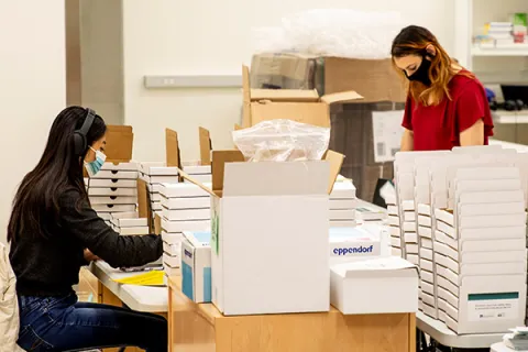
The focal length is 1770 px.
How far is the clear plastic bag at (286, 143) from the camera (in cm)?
463.7
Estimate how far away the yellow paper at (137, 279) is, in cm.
598.6
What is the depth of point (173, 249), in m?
5.77
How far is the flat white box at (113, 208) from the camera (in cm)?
730.5
